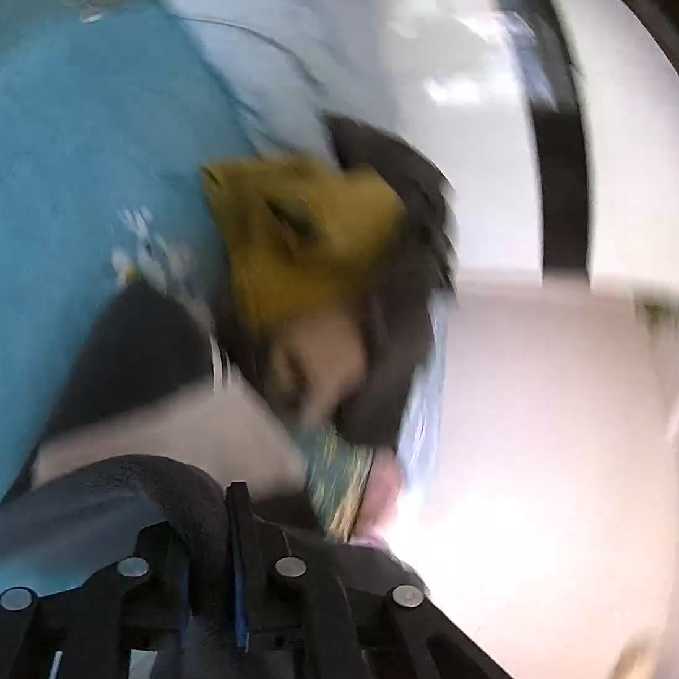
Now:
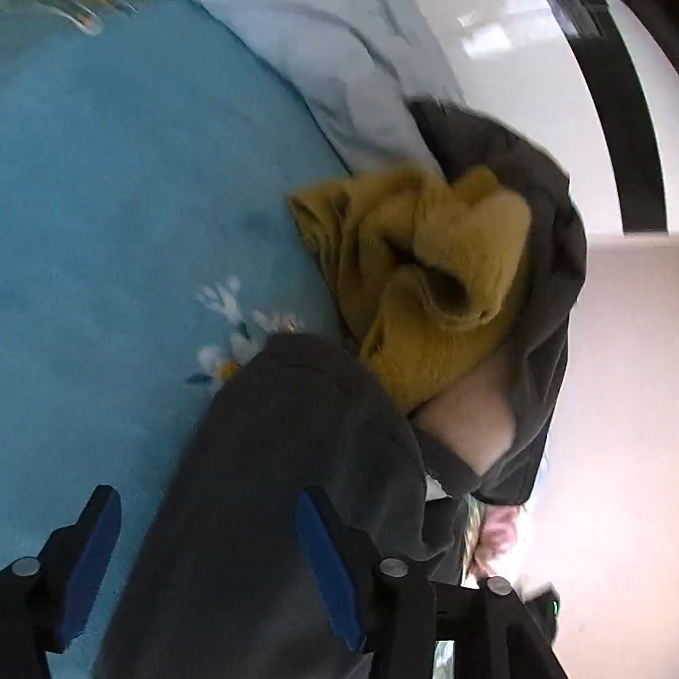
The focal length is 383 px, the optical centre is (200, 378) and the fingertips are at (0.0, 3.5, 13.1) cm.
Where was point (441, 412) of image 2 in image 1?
[301, 330]
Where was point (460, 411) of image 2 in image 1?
[317, 332]
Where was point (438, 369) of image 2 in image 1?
[297, 296]
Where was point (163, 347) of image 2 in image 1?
[90, 242]
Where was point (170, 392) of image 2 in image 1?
[90, 274]
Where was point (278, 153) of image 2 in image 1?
[202, 135]
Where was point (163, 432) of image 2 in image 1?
[80, 299]
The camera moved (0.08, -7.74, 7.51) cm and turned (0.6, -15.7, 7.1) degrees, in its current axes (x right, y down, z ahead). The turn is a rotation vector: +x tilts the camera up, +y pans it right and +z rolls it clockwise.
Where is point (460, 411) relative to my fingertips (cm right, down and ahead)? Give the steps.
Match in image 1: (317, 332)
Lens distortion: too large to triangulate
Estimated depth ≈ 21.6 cm
Right of the camera ≈ 17.7 cm
Down from the camera ≈ 2.3 cm
Offset = (right, down, depth) − fingertips = (17.7, 2.3, 21.6) − (0.0, 3.5, 13.1) = (17.7, -1.2, 8.5) cm
Between the fingers? no
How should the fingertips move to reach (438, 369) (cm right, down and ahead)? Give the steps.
Match in image 1: (297, 296)
Lens distortion: significant, but it mostly cancels in the depth
Without the rotation = (297, 296) rotated by (-0.6, 15.7, -7.1) degrees = (407, 272)
Shift in y = 272 − 369 = -97 px
Pixels from centre = 272 − 378 = -106 px
Depth = (focal length × move down − pixels from centre × move ahead) / shift = (383 × (-7.74) − (-106) × 7.51) / (-97) = (-2964.42 − (-796.06)) / (-97) = -2168.36 / (-97) = 22.4 cm
Right of the camera ≈ 16.3 cm
Down from the camera ≈ -0.6 cm
Offset = (right, down, depth) − fingertips = (16.3, -0.6, 22.4) − (0.0, 3.5, 13.1) = (16.3, -4.1, 9.3) cm
Between the fingers? no
